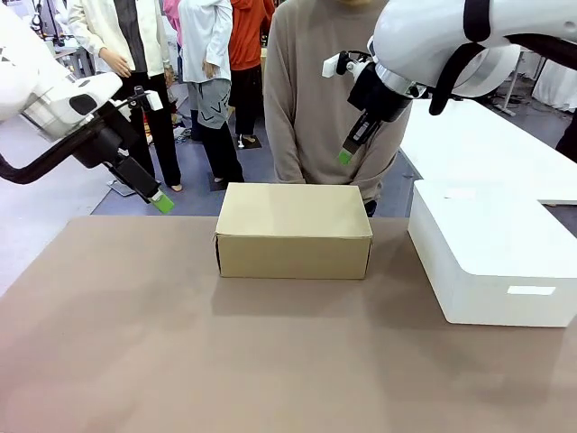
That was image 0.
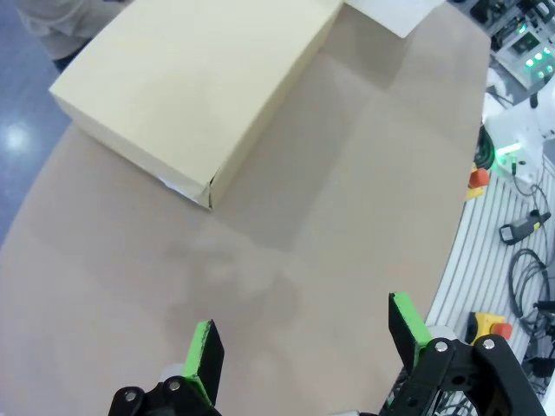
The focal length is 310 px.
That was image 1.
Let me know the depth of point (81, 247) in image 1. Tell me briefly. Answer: It's roughly 35.5cm from the lens.
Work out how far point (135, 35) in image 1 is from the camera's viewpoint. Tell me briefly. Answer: Looks like 28.8cm.
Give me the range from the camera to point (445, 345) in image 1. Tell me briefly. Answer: 8.7cm or so.
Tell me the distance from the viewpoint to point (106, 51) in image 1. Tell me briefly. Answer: Estimated at 27.8cm.
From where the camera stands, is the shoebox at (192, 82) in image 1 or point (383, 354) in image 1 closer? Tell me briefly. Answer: The shoebox at (192, 82) in image 1 is closer to the camera.
